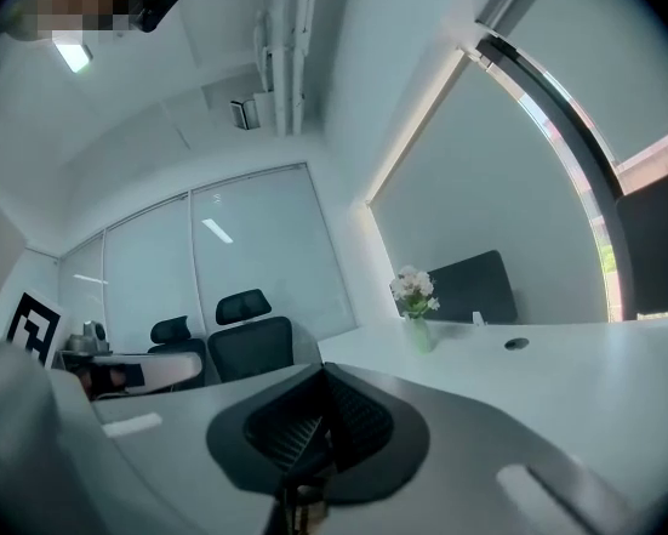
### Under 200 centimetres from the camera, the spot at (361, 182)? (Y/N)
Y

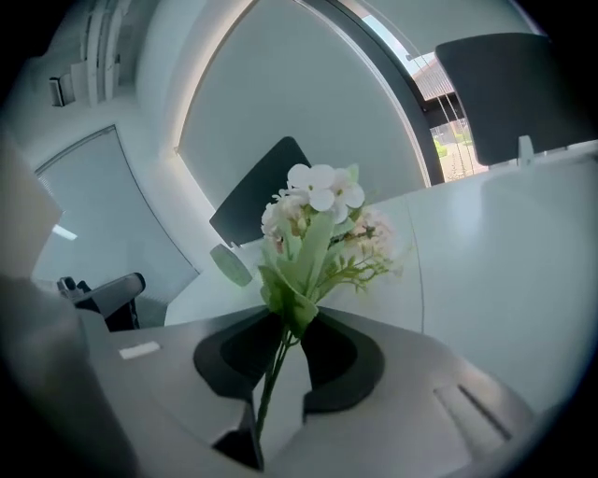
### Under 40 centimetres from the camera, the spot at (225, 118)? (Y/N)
N

